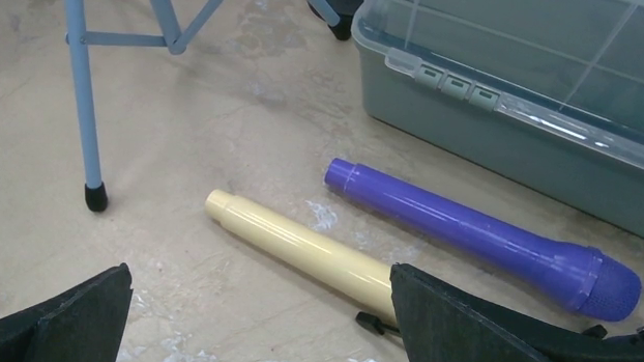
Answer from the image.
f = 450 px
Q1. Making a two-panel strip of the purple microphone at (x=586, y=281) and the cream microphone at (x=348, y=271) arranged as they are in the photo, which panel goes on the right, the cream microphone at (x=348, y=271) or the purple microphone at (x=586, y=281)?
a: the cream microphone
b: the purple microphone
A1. b

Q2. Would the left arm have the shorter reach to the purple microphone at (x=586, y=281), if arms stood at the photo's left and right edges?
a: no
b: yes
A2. a

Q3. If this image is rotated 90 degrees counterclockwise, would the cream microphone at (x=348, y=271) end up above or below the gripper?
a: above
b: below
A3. a

